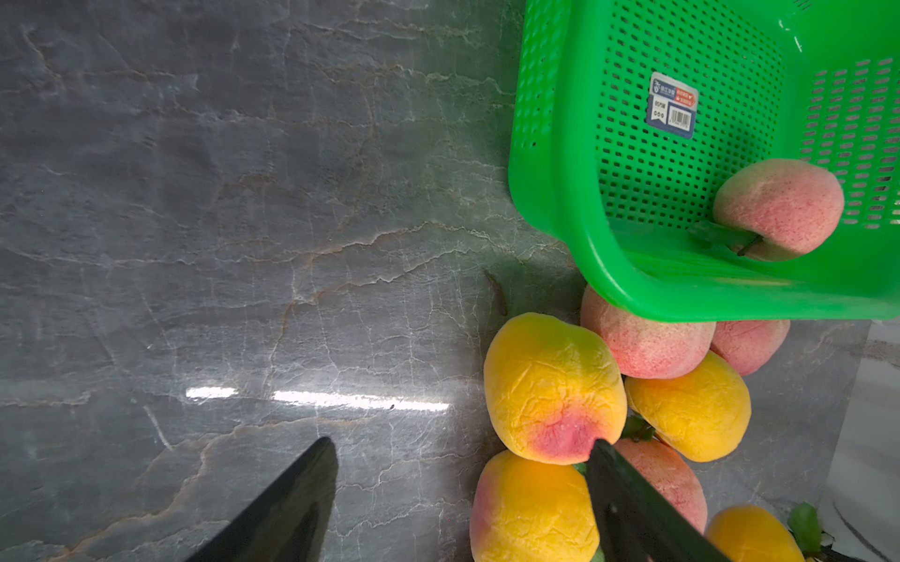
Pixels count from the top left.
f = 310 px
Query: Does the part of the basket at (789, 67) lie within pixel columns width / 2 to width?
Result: Yes
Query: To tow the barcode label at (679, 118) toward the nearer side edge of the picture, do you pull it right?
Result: Yes
